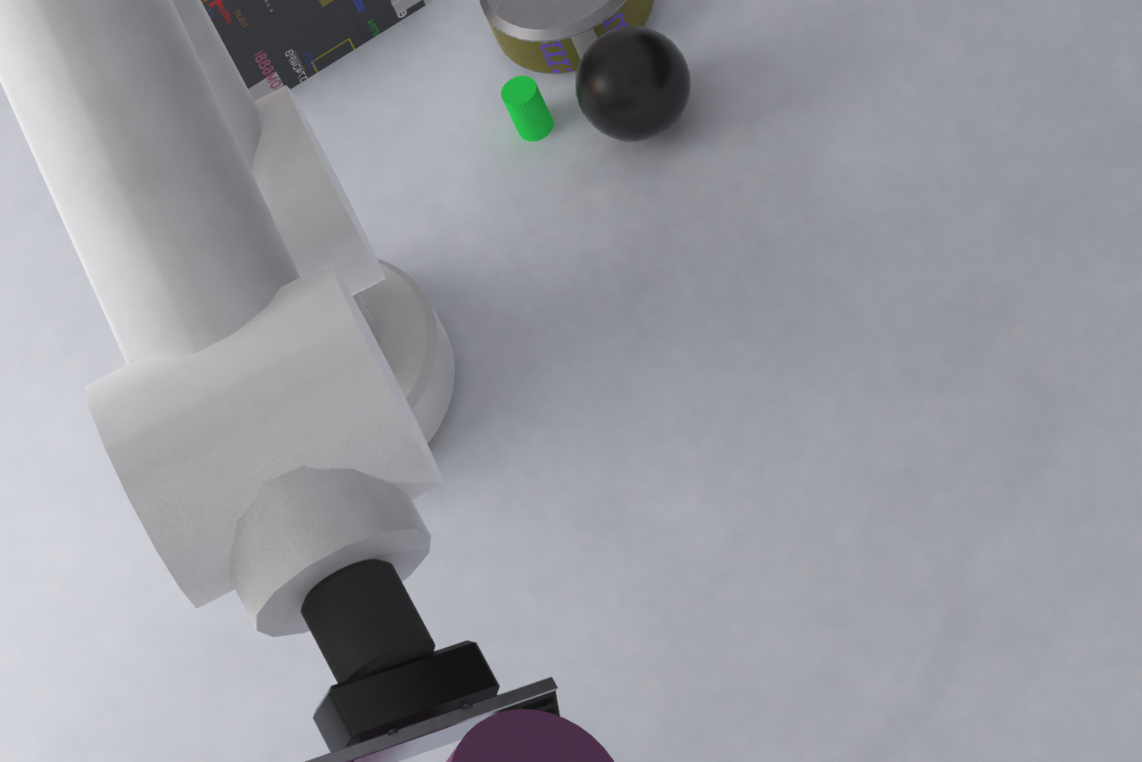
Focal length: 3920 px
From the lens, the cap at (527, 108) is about 1.94 m away.
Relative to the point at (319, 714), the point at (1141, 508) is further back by 0.23 m.
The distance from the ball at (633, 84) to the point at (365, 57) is 0.19 m.
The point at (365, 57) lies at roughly 2.02 m from the camera.
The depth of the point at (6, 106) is 2.07 m.
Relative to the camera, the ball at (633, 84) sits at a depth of 1.89 m.
